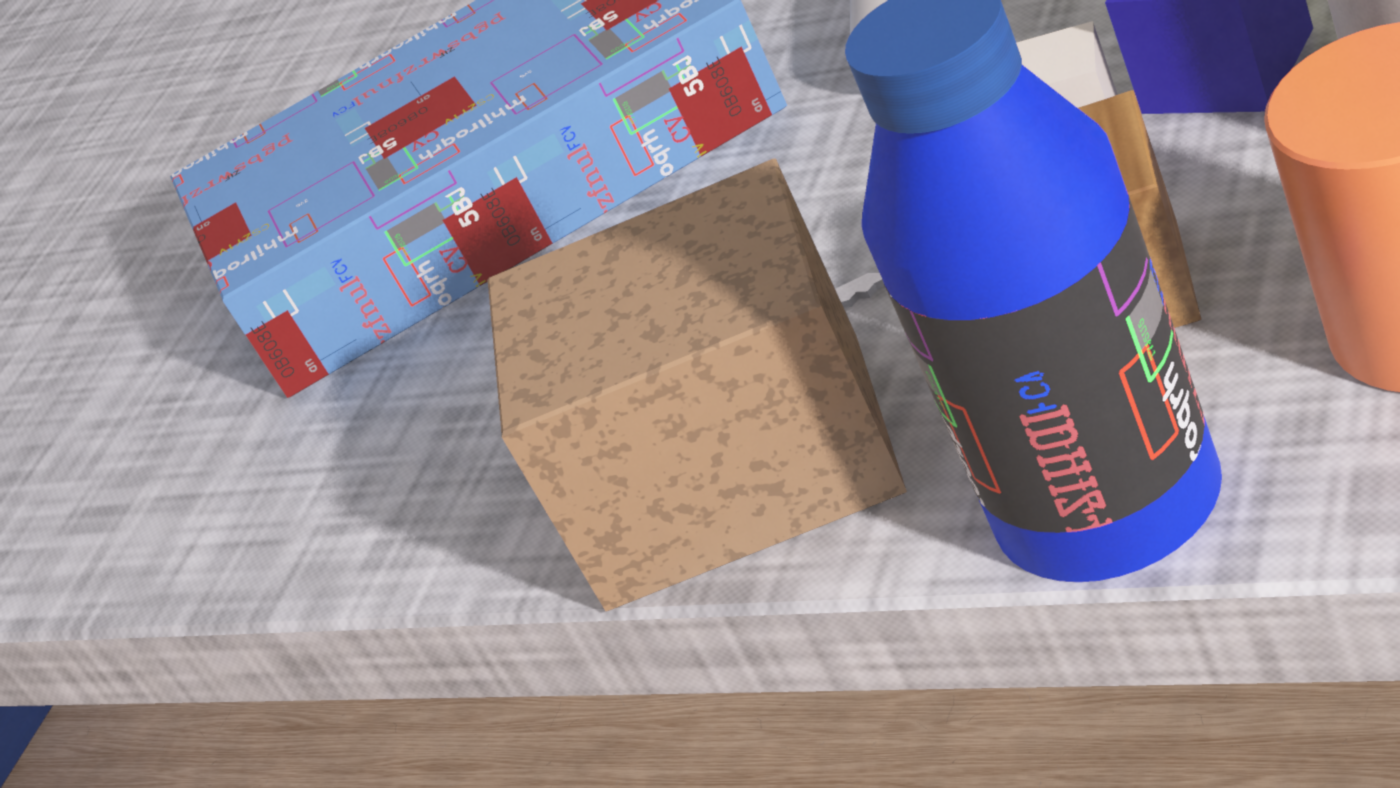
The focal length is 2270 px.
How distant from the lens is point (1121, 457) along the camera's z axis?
448 mm

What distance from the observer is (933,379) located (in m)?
0.45

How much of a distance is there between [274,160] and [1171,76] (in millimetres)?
266

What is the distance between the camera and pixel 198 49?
2.816ft

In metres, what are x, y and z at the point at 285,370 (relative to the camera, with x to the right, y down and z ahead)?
(-0.117, -0.007, 0.639)

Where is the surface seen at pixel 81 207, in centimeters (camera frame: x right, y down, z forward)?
(-21.7, -6.5, 79.4)

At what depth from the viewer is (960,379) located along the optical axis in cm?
44.1

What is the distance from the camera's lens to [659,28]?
2.103 ft

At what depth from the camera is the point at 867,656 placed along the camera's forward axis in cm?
50.1

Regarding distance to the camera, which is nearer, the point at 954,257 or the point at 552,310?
the point at 954,257

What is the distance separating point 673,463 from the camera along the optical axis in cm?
49.7

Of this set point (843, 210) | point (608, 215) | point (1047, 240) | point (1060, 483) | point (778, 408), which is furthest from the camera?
point (608, 215)

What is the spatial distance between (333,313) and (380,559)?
0.10 meters

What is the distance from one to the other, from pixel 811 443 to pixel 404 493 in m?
0.14

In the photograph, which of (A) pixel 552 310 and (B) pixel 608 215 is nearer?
(A) pixel 552 310

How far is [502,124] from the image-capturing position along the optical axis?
63.4 centimetres

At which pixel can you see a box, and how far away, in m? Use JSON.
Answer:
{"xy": [460, 163], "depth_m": 0.629}

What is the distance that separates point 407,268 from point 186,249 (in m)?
0.13
